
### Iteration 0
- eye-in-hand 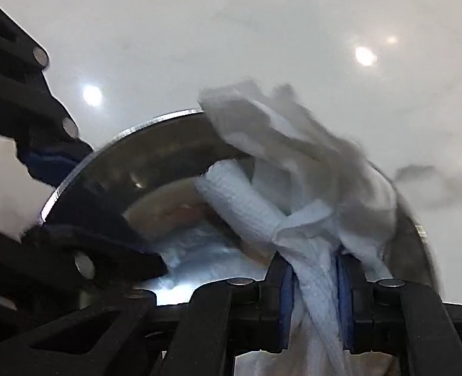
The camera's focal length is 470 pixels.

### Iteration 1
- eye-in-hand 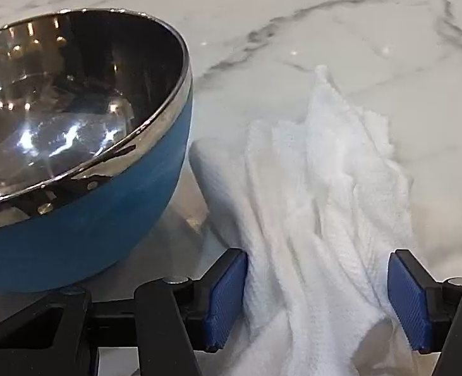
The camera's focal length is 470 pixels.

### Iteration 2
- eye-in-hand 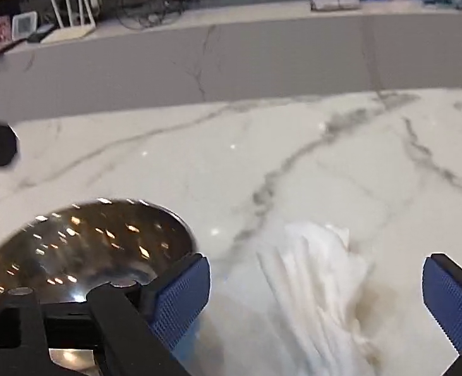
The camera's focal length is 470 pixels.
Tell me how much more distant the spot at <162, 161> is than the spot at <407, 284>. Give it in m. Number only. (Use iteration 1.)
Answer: 0.031
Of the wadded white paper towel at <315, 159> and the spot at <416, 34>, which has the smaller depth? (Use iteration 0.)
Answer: wadded white paper towel at <315, 159>
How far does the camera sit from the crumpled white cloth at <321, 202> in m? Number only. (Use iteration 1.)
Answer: 0.143
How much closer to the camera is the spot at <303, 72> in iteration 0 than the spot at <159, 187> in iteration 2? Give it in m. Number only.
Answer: 0.189
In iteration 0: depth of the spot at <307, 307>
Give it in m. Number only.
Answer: 0.130
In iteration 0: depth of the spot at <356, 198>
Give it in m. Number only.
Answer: 0.130
